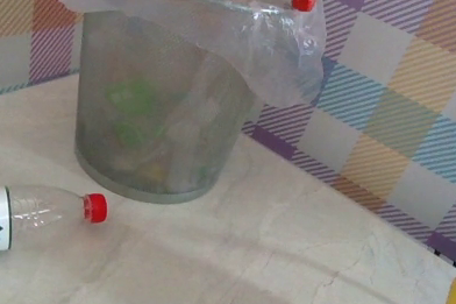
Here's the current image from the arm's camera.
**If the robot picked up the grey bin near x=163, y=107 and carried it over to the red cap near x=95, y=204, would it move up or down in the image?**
down

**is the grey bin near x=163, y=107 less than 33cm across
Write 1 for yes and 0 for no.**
1

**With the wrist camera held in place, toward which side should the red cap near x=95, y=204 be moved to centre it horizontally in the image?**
right

